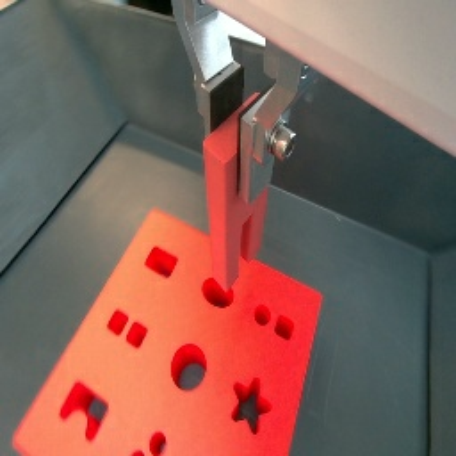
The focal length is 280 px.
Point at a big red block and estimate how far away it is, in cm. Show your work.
Pixel: (168, 362)
Opposite edges: (80, 327), (291, 435)
Span in pixels = sqrt((291 - 80)**2 + (435 - 327)**2) = 237 px
Real span ~ 22.8 cm
Depth = focal length * real span / span in pixels = 280 * 22.8 / 237 = 26.9 cm
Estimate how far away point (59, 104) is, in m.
0.449
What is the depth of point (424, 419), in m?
0.300
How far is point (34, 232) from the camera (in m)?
0.409
